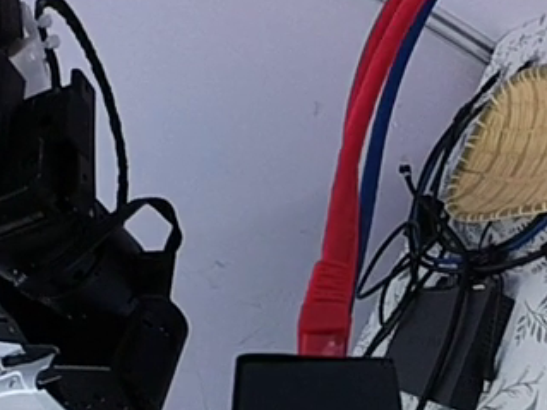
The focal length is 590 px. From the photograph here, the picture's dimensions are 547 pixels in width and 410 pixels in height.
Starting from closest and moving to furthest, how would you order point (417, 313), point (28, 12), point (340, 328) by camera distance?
point (340, 328), point (28, 12), point (417, 313)

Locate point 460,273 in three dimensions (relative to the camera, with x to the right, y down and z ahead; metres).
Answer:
(0.170, 0.061, 0.511)

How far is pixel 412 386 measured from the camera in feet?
1.57

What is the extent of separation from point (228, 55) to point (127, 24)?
145 millimetres

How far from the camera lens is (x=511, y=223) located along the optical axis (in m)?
0.50

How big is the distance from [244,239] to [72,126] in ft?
1.91

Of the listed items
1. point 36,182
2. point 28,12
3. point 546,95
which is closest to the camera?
point 36,182

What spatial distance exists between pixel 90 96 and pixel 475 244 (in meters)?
0.43

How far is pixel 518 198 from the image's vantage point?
46.5 centimetres

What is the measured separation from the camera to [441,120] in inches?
31.62

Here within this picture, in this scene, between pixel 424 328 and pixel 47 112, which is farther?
pixel 424 328

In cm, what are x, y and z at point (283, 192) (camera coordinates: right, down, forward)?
(1.4, -1.6, 78.4)

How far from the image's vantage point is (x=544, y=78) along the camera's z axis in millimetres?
502

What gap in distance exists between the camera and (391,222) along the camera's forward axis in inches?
31.30

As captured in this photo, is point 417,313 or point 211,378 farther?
point 211,378

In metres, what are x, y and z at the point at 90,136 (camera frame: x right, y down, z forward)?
(-0.069, -0.027, 0.214)

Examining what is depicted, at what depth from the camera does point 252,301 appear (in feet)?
2.56

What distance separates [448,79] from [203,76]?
1.127ft

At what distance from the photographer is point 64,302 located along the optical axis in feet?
0.86

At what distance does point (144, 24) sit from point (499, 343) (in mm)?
599

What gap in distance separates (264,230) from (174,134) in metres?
0.18

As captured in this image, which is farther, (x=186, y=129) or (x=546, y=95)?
(x=186, y=129)

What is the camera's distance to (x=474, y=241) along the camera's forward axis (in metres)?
0.56
